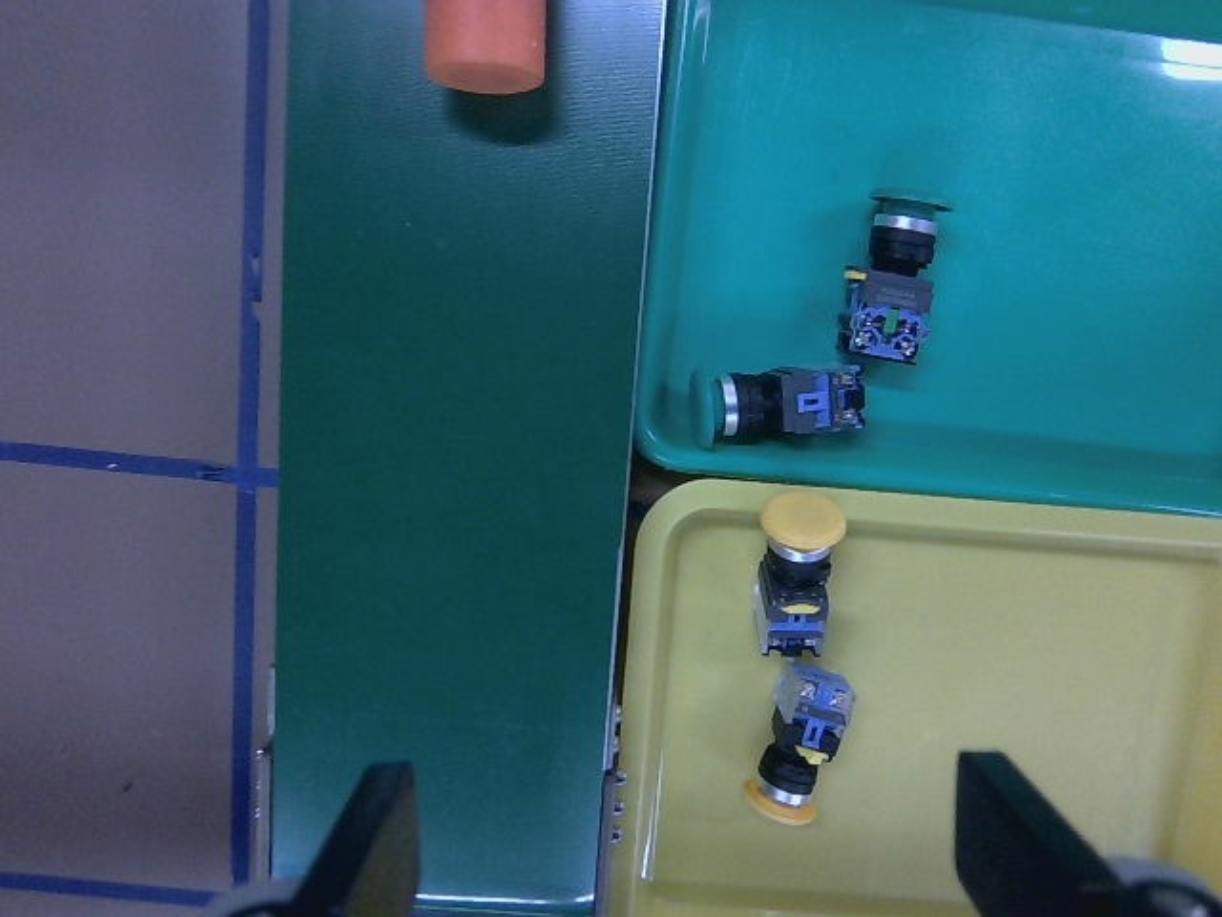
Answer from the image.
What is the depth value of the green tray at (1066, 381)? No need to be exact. 17 inches
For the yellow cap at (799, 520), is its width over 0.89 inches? yes
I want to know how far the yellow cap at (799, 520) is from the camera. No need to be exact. 16 inches
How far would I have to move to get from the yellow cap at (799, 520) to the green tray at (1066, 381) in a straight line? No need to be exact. 6 inches
